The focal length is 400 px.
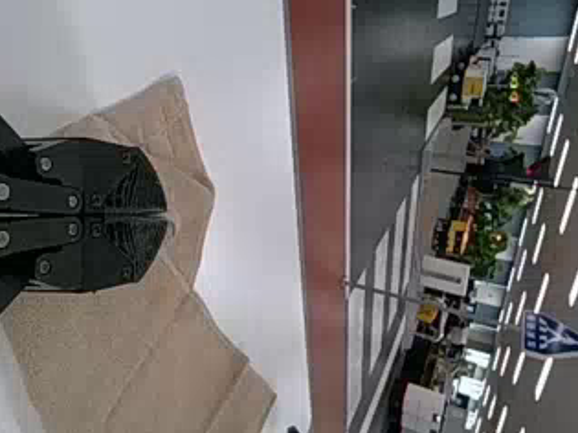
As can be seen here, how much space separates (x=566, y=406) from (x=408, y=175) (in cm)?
392.9

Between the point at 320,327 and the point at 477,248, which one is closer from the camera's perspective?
the point at 320,327

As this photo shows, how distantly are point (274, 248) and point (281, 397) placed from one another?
0.33 m

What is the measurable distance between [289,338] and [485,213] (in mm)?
13712

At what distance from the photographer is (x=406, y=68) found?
461.4 cm

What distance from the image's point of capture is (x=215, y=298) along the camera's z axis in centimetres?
52.5

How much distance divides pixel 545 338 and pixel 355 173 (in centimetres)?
197.8

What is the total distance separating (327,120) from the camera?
279.0 cm

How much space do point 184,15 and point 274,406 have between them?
0.68m

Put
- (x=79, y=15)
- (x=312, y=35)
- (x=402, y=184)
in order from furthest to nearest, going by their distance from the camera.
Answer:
(x=402, y=184)
(x=312, y=35)
(x=79, y=15)

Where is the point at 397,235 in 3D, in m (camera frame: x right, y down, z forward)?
(1.600, 0.285, 5.828)

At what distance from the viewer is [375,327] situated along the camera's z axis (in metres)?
5.58

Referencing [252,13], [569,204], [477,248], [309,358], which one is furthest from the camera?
[477,248]

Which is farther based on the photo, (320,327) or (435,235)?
(435,235)

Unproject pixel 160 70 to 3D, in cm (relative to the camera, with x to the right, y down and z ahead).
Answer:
(-12.2, -13.9, 37.9)

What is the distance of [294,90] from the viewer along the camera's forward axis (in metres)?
2.27

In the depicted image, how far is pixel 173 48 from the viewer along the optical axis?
388 millimetres

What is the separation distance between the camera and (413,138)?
5.73 meters

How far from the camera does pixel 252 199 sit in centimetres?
56.2

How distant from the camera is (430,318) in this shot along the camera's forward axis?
8913 millimetres

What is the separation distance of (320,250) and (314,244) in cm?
14.7

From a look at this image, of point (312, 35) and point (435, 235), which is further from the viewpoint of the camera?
point (435, 235)

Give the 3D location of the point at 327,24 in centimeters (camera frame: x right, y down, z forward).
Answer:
(24.7, -122.4, 251.3)
